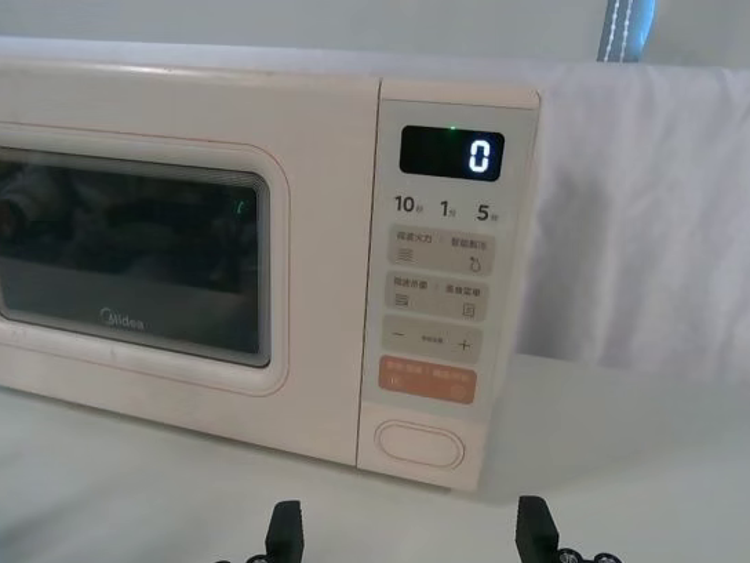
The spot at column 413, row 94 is 24.6 centimeters above the work surface.
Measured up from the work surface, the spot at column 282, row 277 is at 13.7 centimeters.
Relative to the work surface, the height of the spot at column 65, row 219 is 15.3 centimeters.
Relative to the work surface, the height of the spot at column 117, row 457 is 0.0 centimeters.
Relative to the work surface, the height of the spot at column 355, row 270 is 14.9 centimeters.
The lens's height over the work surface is 24.3 centimeters.
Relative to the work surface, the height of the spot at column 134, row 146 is 20.5 centimeters.
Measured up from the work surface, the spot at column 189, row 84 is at 24.2 centimeters.
